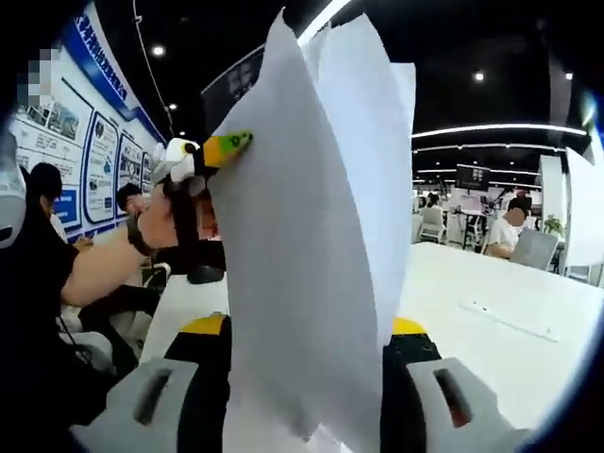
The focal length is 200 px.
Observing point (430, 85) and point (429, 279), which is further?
point (430, 85)

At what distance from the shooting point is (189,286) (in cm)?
41.5

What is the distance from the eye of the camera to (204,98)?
0.80 m

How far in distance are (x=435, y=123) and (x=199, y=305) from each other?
462.1 centimetres

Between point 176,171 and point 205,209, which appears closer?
point 176,171

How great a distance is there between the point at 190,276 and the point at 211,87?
91.6cm

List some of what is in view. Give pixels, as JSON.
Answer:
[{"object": "table", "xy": [491, 330]}, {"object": "papers", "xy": [311, 236]}]

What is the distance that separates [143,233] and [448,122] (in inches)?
184.63

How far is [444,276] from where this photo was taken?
473mm

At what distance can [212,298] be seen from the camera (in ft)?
1.22

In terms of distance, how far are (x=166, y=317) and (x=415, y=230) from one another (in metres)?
3.73

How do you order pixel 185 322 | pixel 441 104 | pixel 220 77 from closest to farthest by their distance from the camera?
pixel 185 322
pixel 220 77
pixel 441 104

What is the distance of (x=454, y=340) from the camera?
211 millimetres

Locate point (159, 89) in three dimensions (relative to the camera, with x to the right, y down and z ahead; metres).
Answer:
(-2.371, -2.328, 2.004)

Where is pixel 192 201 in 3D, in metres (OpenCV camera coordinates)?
(-0.141, -0.036, 0.226)

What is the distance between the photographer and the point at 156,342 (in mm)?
204

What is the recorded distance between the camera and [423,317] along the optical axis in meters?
0.30

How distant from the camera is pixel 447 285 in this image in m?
0.41
